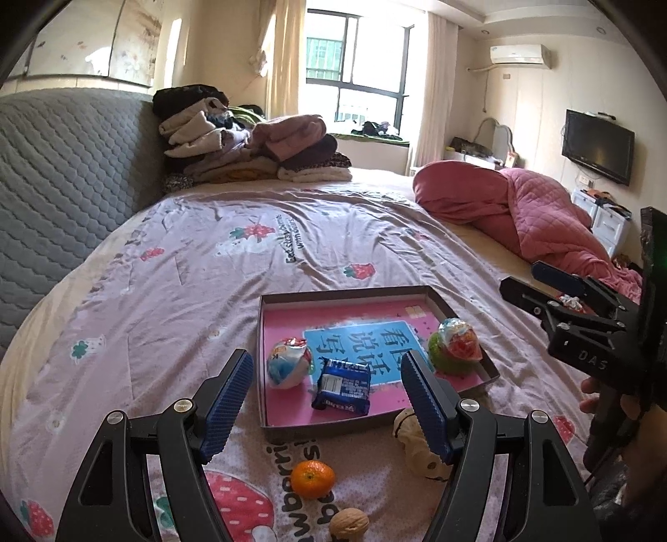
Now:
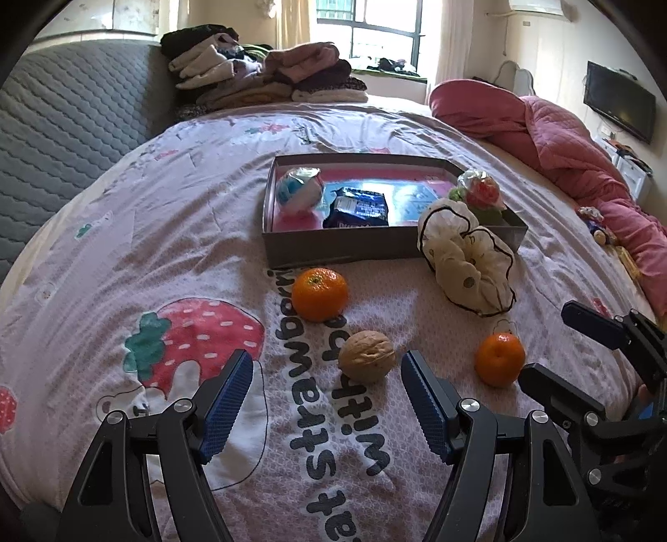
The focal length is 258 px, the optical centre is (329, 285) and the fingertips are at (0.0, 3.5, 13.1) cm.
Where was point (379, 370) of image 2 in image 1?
[357, 534]
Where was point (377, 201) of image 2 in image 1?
[360, 377]
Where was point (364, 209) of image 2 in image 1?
[348, 389]
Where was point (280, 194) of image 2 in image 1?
[272, 375]
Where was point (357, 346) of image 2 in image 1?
[342, 524]
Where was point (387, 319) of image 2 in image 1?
[365, 493]
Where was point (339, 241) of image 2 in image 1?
[326, 428]
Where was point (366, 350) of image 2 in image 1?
[348, 526]
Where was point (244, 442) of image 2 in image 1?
out of view
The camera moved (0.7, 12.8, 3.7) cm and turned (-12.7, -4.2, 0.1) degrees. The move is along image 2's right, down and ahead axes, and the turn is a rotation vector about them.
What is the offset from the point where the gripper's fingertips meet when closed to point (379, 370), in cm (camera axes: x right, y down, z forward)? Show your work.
Match in image 1: (357, 534)
Lens distortion: too large to triangulate
Depth ≈ 14.5 cm
Right of the camera ≈ 2.9 cm
Down from the camera ≈ 5.0 cm
From the fingertips = (right, down, depth) − fingertips = (2.9, 5.0, 14.5) − (0.0, 3.5, 13.1) = (2.9, 1.5, 1.4) cm
Would the fingertips close on that exact spot? no
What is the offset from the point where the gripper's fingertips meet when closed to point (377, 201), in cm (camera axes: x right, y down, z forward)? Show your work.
Match in image 1: (360, 377)
Lens distortion: too large to triangulate
Depth ≈ 25.2 cm
Right of the camera ≈ 4.9 cm
Down from the camera ≈ -8.7 cm
From the fingertips = (right, down, depth) − fingertips = (4.9, -8.7, 25.2) − (0.0, 3.5, 13.1) = (4.9, -12.2, 12.1) cm
Would the fingertips close on that exact spot? no
